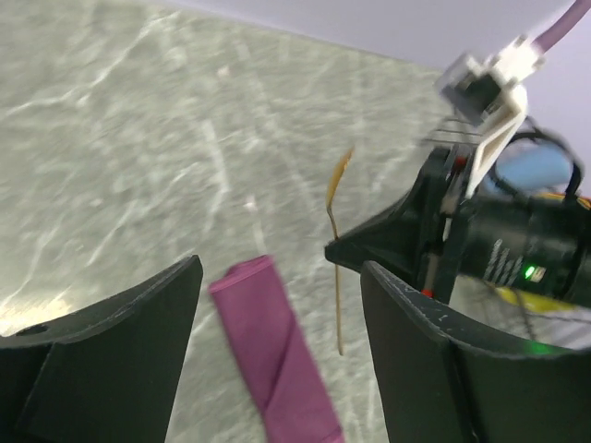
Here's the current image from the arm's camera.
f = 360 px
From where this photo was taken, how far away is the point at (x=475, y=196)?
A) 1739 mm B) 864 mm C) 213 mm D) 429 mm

C

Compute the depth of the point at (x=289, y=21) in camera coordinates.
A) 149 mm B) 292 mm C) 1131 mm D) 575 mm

D

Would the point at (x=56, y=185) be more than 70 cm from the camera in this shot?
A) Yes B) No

B

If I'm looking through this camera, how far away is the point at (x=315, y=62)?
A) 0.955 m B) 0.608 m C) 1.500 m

B

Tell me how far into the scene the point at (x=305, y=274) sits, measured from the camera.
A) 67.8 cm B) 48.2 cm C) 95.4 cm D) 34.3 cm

B

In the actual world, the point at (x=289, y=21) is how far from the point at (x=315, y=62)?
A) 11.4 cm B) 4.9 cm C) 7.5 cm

C

